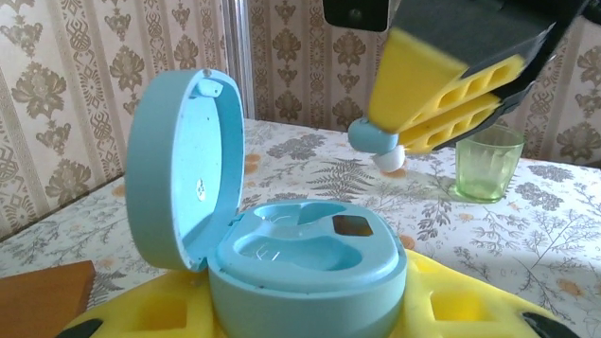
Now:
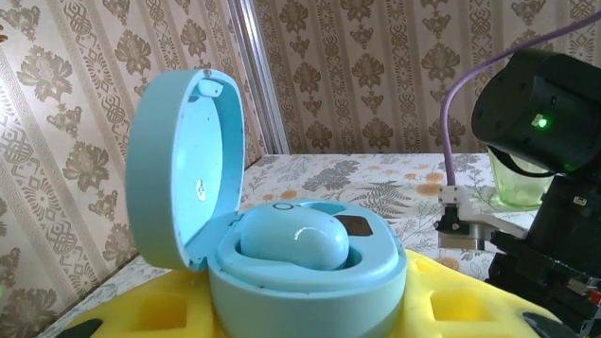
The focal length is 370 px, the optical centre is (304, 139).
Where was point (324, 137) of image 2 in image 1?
[293, 109]
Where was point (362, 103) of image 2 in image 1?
[338, 81]
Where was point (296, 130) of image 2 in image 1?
[266, 97]
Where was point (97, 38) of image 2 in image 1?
out of view
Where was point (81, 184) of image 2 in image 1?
[31, 109]
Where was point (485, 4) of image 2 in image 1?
hidden
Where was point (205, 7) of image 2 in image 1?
out of view
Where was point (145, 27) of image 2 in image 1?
out of view
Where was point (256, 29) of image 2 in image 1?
out of view
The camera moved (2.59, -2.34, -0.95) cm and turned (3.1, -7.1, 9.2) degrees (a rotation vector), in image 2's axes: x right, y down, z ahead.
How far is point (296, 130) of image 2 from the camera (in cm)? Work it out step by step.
Same point in image 1: (266, 97)
Lens distortion: small
Corrected for the turn = (266, 97) rotated by (-3.1, 7.1, -9.2) degrees = (307, 120)
Shift in x = 307 − 296 = 11 px
Pixels from centre = 307 − 304 = 3 px
Depth = (focal length × move right − pixels from centre × move ahead) / shift = (370 × 2.59 − 3 × (-0.95)) / 11 = (958.3 − (-2.85)) / 11 = 961.15 / 11 = 87.4 cm
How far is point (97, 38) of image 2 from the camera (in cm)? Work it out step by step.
Same point in image 1: out of view, so can't triangulate
Depth by eye ≈ 54.4 cm
